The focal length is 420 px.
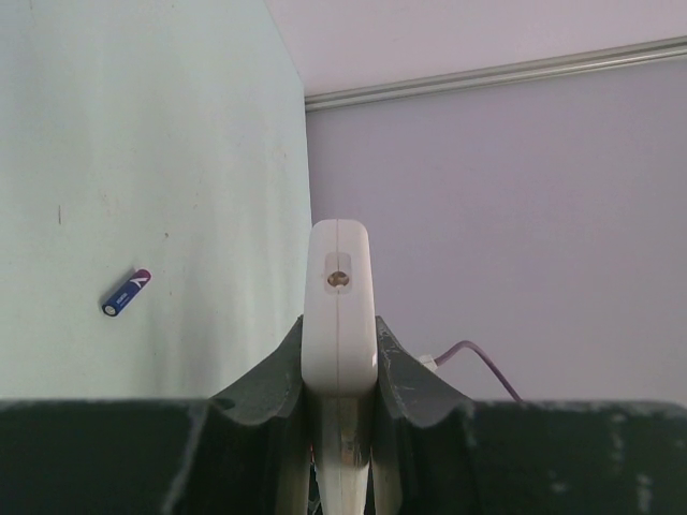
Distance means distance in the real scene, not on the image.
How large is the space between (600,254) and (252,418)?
901mm

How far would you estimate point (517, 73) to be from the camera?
2.879 ft

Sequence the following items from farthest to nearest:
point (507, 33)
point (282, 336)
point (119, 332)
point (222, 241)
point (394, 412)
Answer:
point (507, 33), point (282, 336), point (222, 241), point (119, 332), point (394, 412)

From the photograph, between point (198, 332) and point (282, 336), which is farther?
point (282, 336)

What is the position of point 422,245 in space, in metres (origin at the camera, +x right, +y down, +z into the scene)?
(0.158, -0.033, 0.883)

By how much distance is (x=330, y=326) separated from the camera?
0.098 metres

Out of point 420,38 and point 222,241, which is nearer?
point 222,241

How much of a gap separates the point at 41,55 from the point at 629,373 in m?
0.939

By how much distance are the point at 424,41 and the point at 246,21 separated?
366mm

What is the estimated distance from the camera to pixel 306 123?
0.973 meters

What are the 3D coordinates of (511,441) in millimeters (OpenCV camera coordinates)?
(15, 17, 38)

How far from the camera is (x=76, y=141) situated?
25.0 centimetres

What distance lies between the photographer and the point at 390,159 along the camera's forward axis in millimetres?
924

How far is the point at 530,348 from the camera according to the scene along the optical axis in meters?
0.811

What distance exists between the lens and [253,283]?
1.685 ft

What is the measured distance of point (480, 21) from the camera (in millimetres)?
740

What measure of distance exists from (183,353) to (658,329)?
837 millimetres
